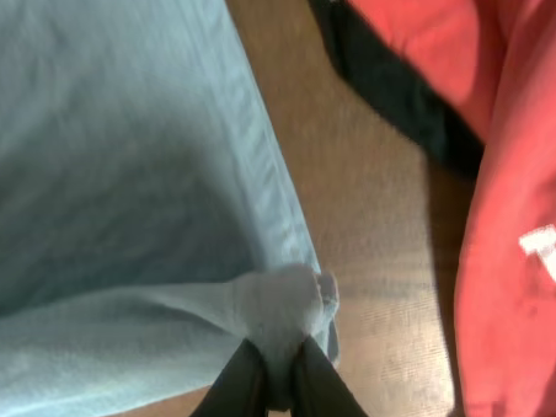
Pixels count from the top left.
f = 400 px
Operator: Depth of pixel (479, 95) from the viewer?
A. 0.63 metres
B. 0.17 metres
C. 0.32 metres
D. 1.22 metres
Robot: B.
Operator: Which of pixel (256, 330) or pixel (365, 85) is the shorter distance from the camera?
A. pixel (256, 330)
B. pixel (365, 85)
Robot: A.
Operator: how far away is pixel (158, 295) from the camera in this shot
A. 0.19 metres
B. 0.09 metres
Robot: A.
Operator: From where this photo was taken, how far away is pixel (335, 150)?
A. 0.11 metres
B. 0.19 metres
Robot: B.
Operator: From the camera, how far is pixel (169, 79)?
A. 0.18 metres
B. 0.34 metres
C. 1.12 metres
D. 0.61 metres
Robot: A.
